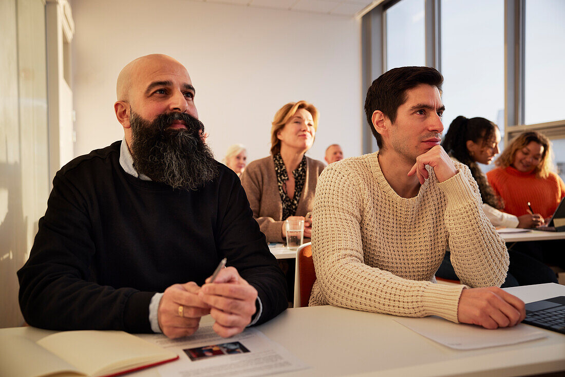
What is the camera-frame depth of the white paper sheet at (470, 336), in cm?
96.8
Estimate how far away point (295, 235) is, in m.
2.484
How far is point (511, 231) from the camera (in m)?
3.121
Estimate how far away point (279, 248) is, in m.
2.521
